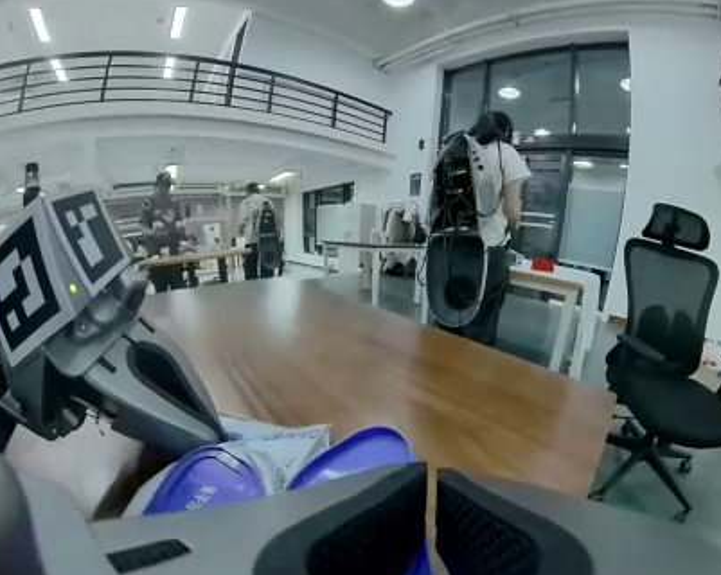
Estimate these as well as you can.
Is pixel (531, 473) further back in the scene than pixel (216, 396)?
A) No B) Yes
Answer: A
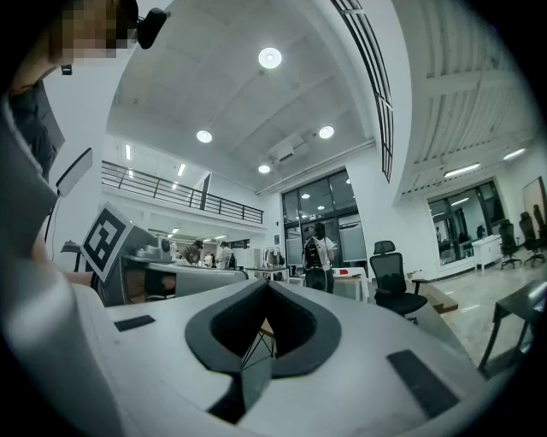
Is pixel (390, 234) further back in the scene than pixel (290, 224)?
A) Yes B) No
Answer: B
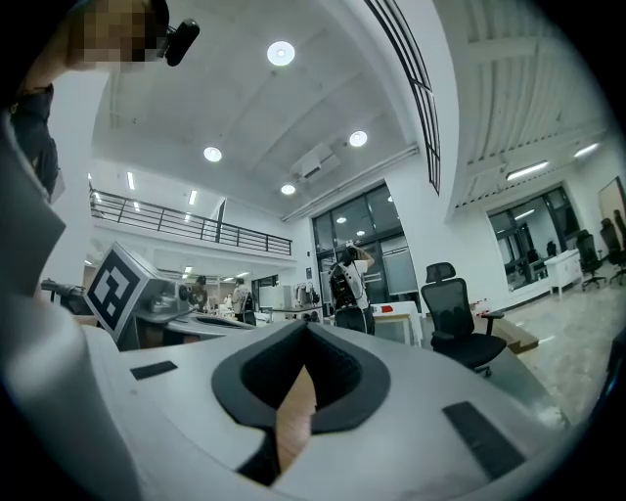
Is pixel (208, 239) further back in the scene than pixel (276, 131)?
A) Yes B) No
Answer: A
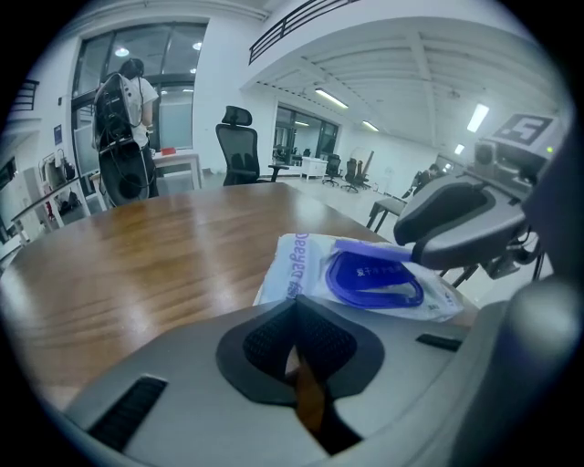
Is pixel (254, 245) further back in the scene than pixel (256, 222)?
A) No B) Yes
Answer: A
